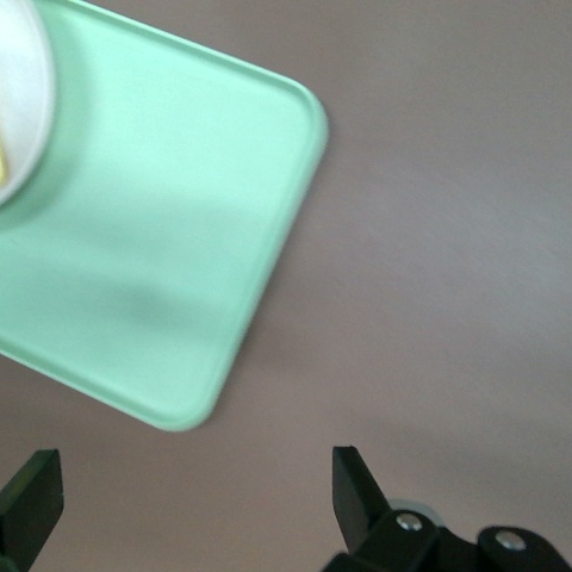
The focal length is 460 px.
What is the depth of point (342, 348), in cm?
32.9
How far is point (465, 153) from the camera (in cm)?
29.9
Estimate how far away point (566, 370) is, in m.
0.307
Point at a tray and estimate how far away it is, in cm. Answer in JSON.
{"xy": [118, 277], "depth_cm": 34.6}
